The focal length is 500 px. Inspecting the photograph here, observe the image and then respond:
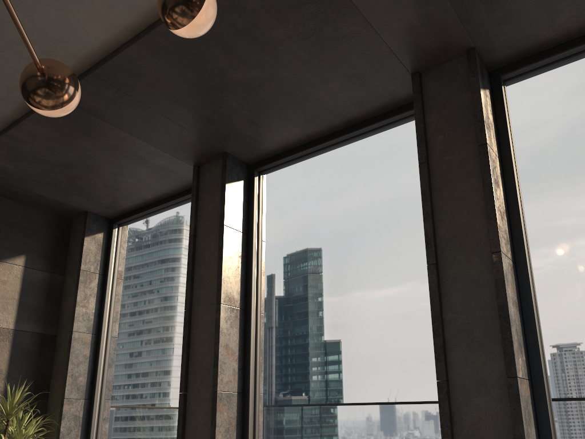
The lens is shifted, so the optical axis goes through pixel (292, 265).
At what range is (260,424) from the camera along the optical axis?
3.48 meters

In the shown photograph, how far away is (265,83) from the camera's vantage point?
3119 millimetres

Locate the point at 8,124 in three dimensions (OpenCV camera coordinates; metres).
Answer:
(-2.05, -1.02, 3.64)

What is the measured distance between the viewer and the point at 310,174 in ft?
12.3

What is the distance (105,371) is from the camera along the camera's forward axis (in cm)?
471

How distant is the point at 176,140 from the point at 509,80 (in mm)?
2283

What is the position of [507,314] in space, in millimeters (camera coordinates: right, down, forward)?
(1011, 230, 2378)

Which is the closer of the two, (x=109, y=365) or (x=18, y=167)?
(x=18, y=167)

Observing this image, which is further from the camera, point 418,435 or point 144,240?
point 144,240

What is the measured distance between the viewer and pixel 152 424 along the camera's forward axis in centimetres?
415

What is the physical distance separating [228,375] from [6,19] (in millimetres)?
2471

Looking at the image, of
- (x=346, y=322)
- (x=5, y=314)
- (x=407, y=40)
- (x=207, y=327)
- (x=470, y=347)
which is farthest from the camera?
(x=5, y=314)

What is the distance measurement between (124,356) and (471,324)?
325 cm

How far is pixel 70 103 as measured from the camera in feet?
5.64

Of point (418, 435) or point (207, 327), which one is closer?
point (418, 435)

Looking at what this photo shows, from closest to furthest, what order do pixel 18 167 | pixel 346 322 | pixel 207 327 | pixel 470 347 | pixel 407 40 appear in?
1. pixel 470 347
2. pixel 407 40
3. pixel 346 322
4. pixel 207 327
5. pixel 18 167

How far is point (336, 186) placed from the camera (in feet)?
11.7

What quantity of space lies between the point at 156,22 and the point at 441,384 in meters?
2.39

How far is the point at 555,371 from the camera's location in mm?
2466

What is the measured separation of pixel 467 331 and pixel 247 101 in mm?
1981

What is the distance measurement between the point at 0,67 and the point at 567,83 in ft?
10.8

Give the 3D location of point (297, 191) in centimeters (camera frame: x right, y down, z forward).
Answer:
(4, -55, 377)

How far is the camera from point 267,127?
3.59 metres
